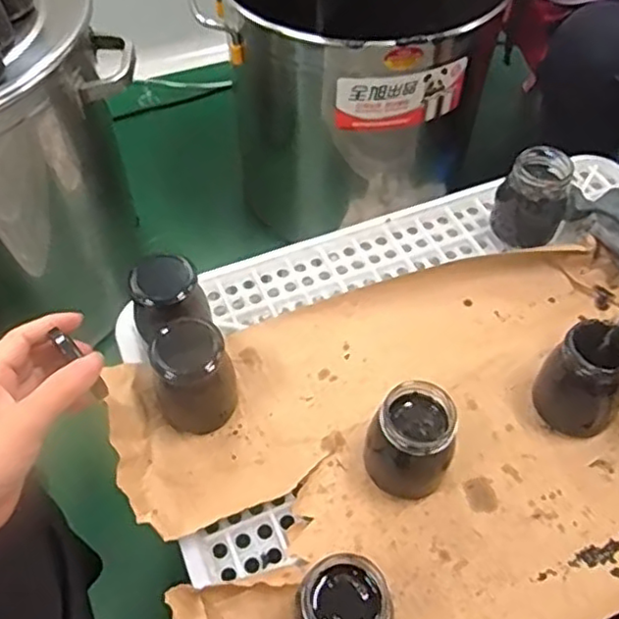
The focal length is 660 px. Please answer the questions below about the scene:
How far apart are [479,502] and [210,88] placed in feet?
3.49

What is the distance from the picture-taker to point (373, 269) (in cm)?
68.4

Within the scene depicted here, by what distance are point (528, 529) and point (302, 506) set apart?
17.6cm

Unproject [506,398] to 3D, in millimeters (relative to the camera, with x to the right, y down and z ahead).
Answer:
(173, 79, 590)

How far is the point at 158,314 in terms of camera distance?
0.55 metres

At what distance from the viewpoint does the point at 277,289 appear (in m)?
0.67

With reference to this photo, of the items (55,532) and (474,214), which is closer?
(55,532)

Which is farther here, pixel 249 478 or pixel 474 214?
pixel 474 214

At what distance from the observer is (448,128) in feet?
3.39

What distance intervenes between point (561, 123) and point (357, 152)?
315 mm

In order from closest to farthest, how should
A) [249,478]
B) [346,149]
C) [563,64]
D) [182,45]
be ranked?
[249,478], [563,64], [346,149], [182,45]

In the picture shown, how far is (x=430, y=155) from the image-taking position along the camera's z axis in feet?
3.50

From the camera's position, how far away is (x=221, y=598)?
0.48m

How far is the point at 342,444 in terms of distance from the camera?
563 millimetres

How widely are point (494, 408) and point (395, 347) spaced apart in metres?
0.10

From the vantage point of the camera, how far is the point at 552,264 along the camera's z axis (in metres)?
0.68

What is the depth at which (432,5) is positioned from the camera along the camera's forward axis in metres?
1.18

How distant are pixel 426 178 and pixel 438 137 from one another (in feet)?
0.22

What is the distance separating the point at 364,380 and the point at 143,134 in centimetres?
92.5

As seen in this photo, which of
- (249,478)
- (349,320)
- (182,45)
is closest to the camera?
(249,478)

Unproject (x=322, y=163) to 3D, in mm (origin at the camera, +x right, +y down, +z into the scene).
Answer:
(21, -243, 1098)

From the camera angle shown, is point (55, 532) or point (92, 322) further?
point (92, 322)

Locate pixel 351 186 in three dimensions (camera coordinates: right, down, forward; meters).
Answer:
(0.071, -0.207, 1.119)
